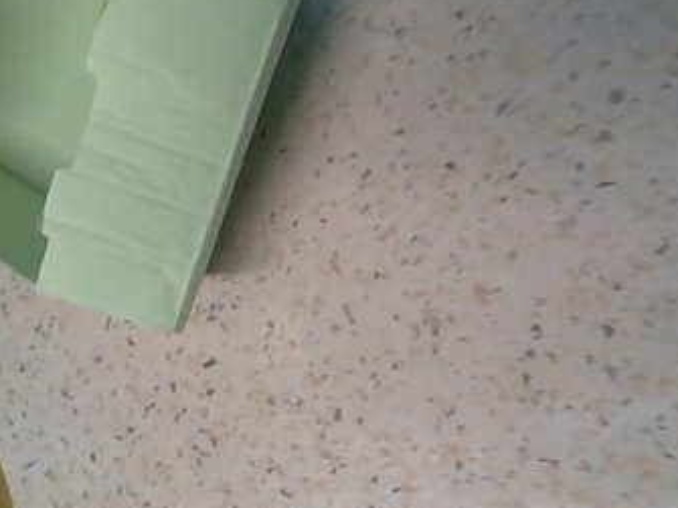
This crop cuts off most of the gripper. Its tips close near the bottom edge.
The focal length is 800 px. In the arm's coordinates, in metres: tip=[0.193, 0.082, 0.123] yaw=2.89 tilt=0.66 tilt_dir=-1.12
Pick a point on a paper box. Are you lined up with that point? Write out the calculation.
Paper box: at (104, 183)
Spot straight below the gripper: (607, 339)
Gap right in the image ≈ -0.117 m
Gap up in the image ≈ 0.041 m
Image right, in the arm's axes = (cos(yaw), sin(yaw)) = (cos(2.89), sin(2.89)) = (-0.969, 0.249)
Image up, in the arm's axes = (-sin(yaw), cos(yaw)) = (-0.249, -0.969)
Move = gap right × image right + gap up × image up = -0.117 × (-0.969, 0.249) + 0.041 × (-0.249, -0.969) = (0.103, -0.069) m
Target = tip + move = (0.193, 0.082) + (0.103, -0.069) = (0.296, 0.013) m
Distance to move = √(0.103² + (-0.069)²) = 0.124 m
Lined up (within 0.02 m)? 0.124 ≥ 0.02, so no
